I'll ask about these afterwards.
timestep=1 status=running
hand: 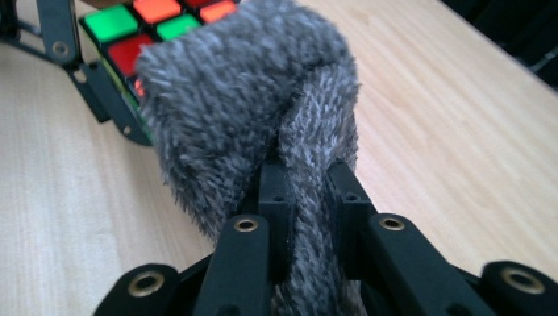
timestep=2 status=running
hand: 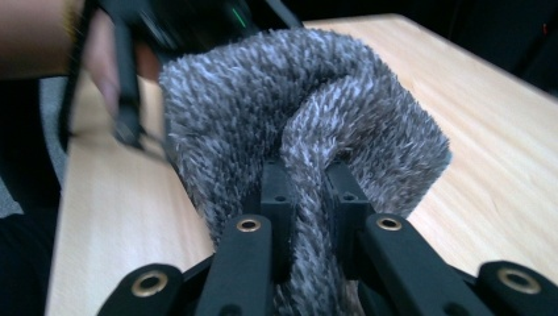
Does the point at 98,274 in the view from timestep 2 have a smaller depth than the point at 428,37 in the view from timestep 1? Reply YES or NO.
YES
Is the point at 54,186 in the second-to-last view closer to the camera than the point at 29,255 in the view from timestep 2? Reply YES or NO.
YES
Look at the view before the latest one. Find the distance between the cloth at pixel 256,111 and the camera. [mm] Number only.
86
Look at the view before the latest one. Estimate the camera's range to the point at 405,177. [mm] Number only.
243
